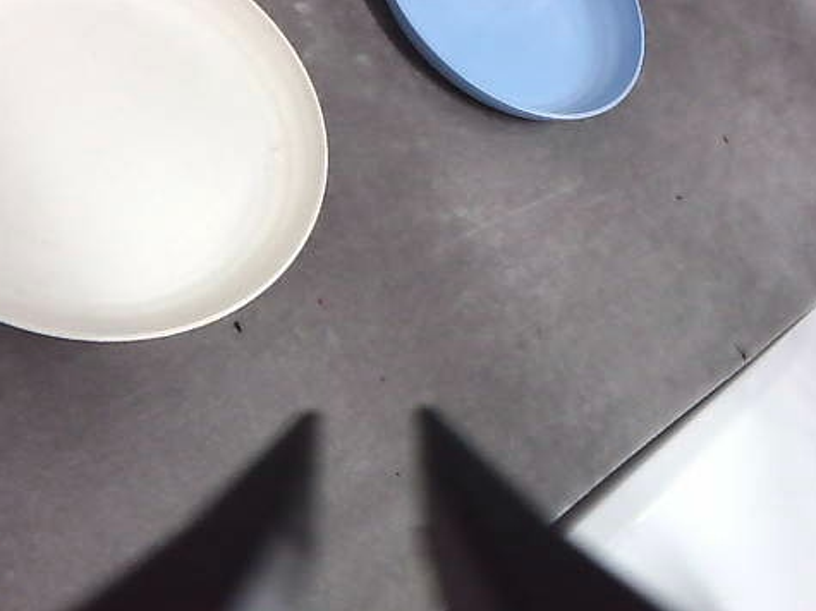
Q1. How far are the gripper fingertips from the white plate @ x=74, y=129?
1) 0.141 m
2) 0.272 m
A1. 2)

